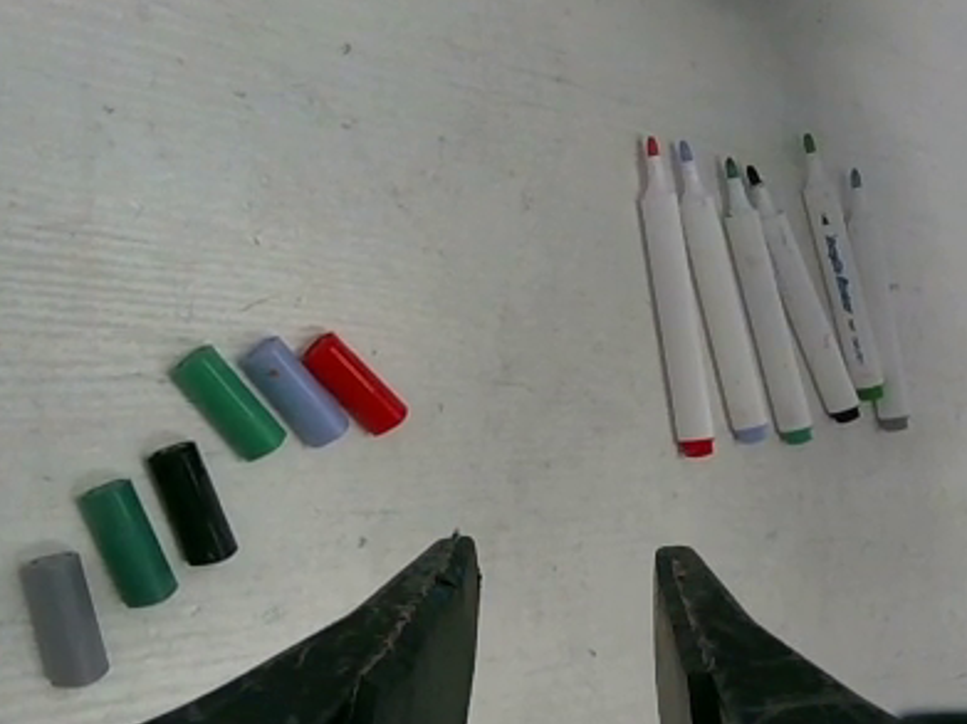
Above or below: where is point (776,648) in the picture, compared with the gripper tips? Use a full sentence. Point (776,648) appears below the gripper tips in the picture.
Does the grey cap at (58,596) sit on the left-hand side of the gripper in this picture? Yep
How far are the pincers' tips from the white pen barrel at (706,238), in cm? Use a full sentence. The white pen barrel at (706,238) is located 22.1 centimetres from the end effector's fingertips.
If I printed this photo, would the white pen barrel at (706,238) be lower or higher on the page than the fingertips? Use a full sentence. In the photo, the white pen barrel at (706,238) appears higher than the fingertips.
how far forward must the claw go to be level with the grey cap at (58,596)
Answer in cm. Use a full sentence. To be level with the grey cap at (58,596), the gripper must still advance 3.5 centimetres.
